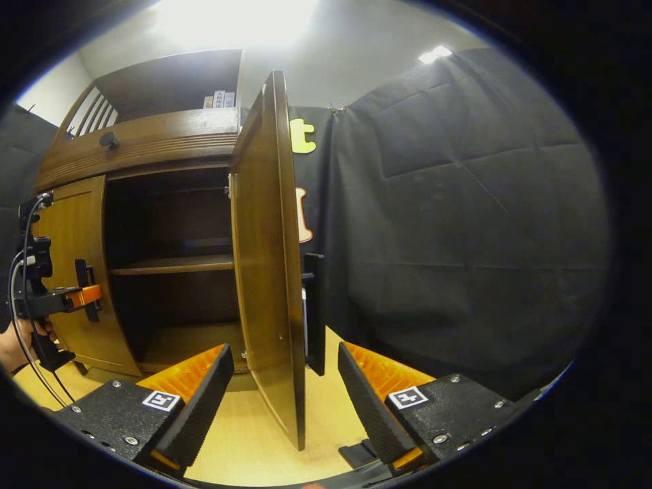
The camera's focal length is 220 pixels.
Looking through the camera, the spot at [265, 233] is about 0.169 m away.
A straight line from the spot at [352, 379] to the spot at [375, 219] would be 0.816 m long.
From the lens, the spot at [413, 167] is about 0.713 m away.
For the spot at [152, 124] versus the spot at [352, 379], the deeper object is the spot at [152, 124].
